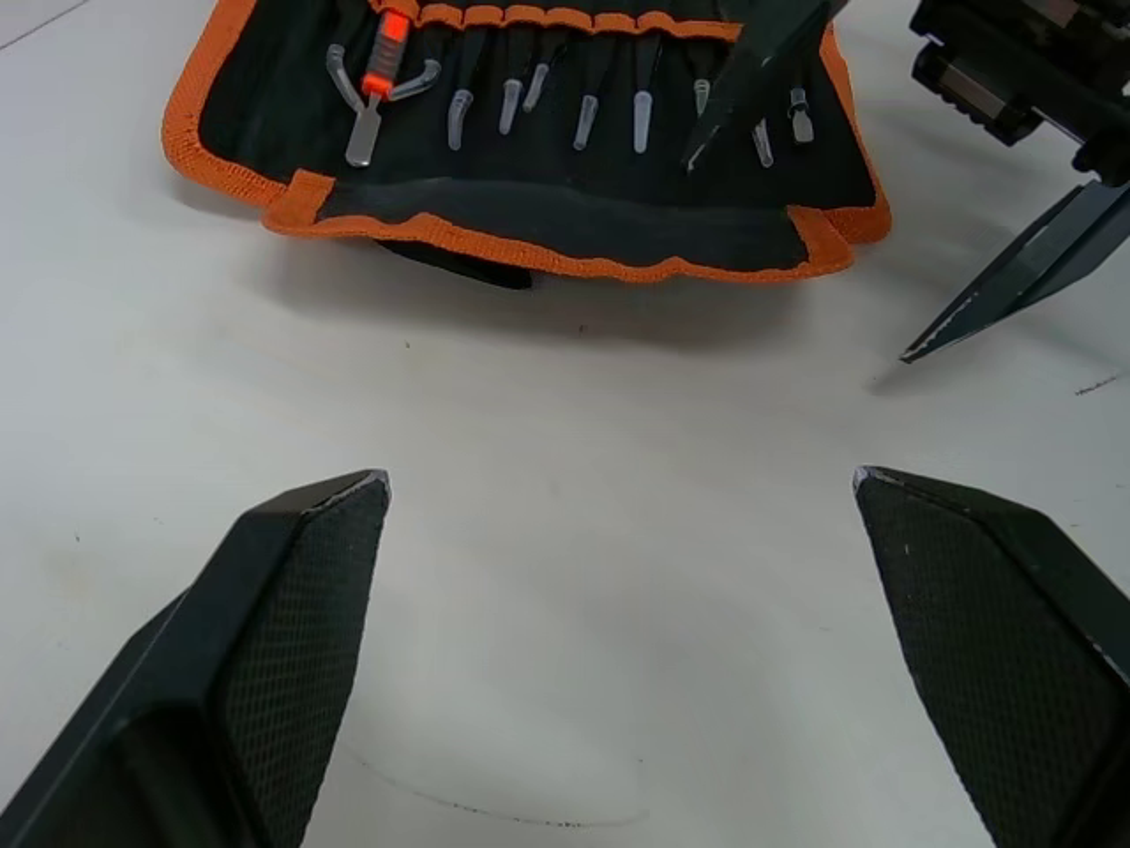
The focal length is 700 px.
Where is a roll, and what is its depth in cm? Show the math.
Position in the image: (532, 159)
Edges: (163, 143), (862, 143)
Size in the image = 862 − 163 = 699 px
Actual size ≈ 22.0 cm
Distance = focal length × actual size ÷ size in the image = 700 × 22.0 ÷ 699 = 22.0 cm
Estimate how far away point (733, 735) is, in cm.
13.5
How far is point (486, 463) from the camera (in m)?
0.169
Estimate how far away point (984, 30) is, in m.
0.170
